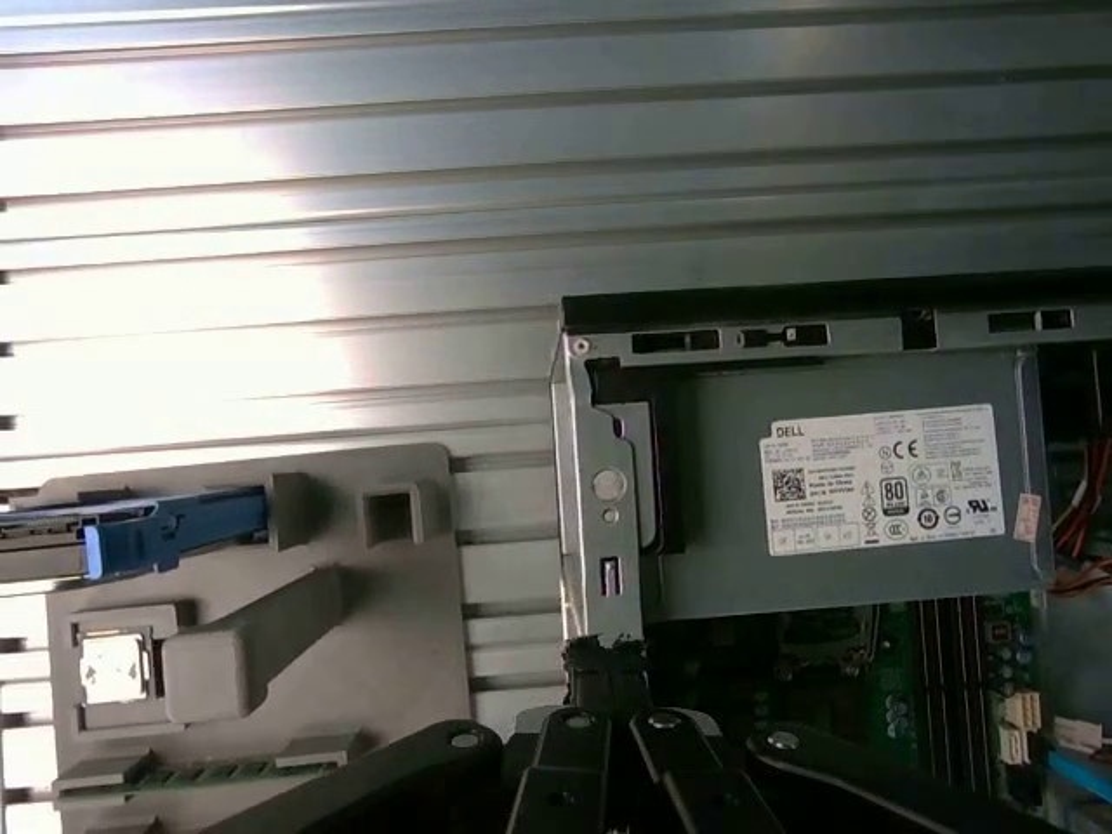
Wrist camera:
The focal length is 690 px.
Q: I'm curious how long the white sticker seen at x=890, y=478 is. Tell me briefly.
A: The object referred to as the white sticker seen at x=890, y=478 is roughly 7.6cm long.
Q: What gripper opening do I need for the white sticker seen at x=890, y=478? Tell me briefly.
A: The breadth of the white sticker seen at x=890, y=478 is about 4.2cm.
